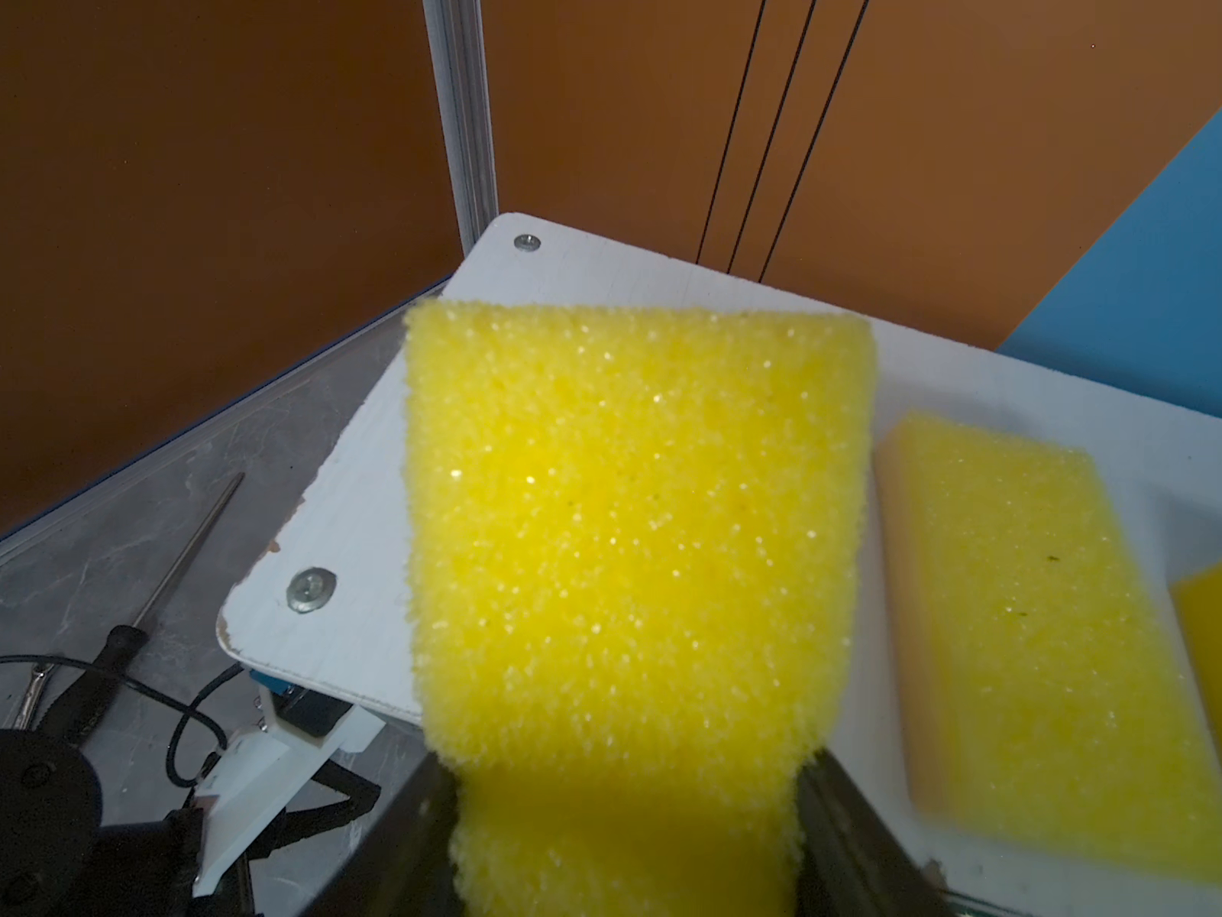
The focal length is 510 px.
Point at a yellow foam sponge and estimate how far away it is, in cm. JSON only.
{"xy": [1060, 753], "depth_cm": 12.5}
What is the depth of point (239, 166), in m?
0.483
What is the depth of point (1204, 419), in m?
0.231
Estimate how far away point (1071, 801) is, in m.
0.120
